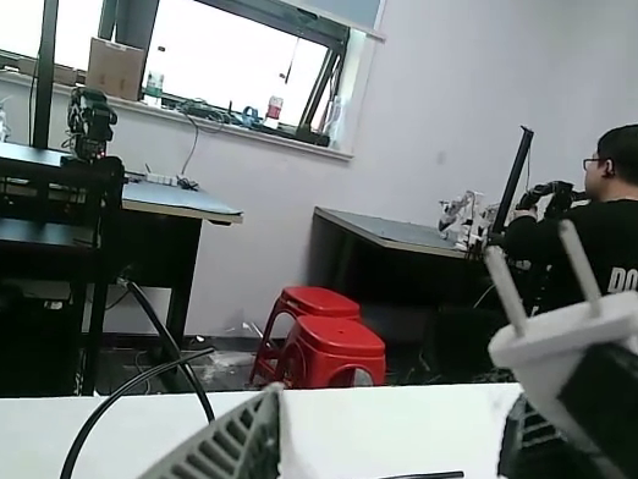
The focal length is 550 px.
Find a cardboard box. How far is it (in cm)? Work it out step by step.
Location: (119, 69)
Edge pixels: (112, 95), (119, 43)
Size in the image = √((119 − 112)² + (95 − 43)²) = 52 px
Real size ≈ 11.3 cm
Distance from the camera = focal length × real size ÷ size in the image = 550 × 11.3 ÷ 52 = 119.5 cm
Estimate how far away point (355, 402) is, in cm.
49.0
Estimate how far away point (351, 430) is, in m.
0.447
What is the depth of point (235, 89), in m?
1.482
